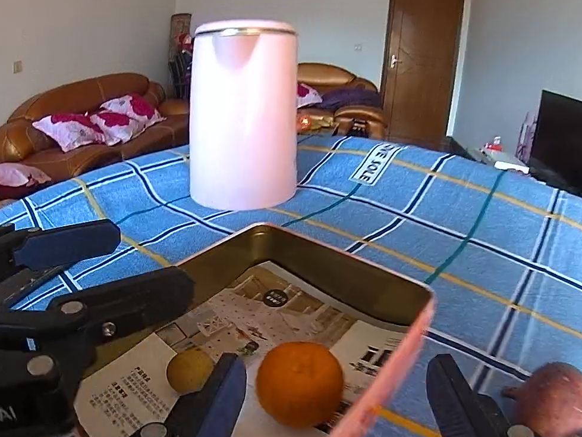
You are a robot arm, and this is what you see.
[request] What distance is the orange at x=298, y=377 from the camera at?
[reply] That's 7 in.
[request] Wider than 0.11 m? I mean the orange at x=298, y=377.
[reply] No.
